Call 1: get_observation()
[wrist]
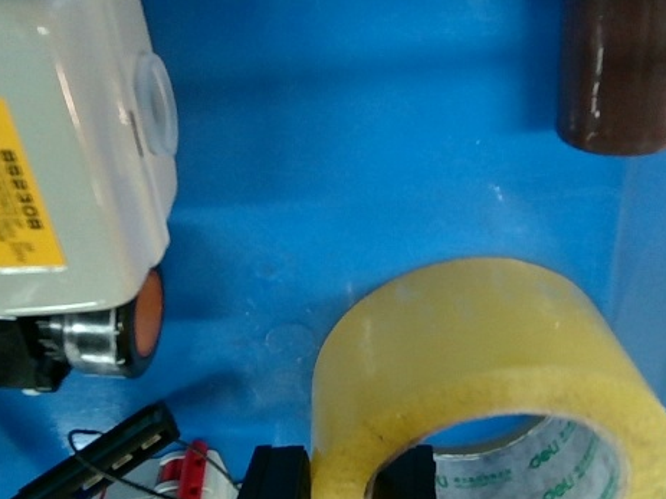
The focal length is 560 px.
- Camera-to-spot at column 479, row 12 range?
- 0.129m
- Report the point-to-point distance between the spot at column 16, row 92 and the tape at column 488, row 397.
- 0.113m
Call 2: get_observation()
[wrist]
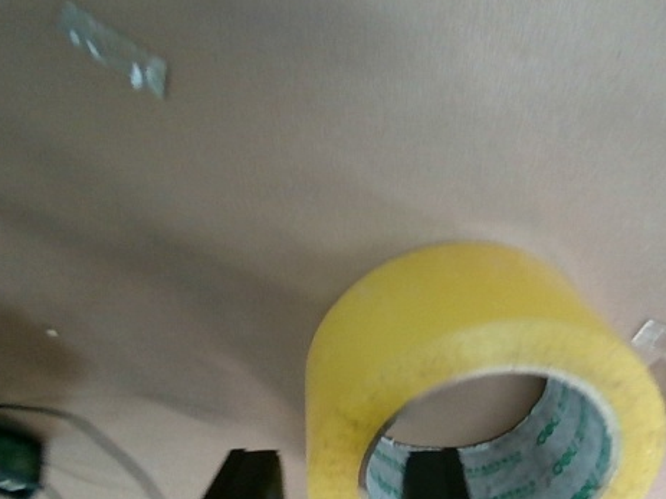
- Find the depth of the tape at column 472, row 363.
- 0.139m
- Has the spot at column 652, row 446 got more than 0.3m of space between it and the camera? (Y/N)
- N
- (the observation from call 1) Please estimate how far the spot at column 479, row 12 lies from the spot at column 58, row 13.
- 0.087m
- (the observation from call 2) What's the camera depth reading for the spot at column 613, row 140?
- 0.169m
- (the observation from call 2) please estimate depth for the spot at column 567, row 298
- 0.159m
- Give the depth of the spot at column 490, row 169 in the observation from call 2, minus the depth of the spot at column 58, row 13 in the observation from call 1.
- 0.083m
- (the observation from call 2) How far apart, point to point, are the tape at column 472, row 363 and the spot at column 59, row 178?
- 0.126m
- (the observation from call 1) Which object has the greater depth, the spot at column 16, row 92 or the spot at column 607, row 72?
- the spot at column 607, row 72
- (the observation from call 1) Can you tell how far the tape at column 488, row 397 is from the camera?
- 0.133m
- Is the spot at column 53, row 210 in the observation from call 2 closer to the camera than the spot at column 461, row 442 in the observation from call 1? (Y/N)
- Y
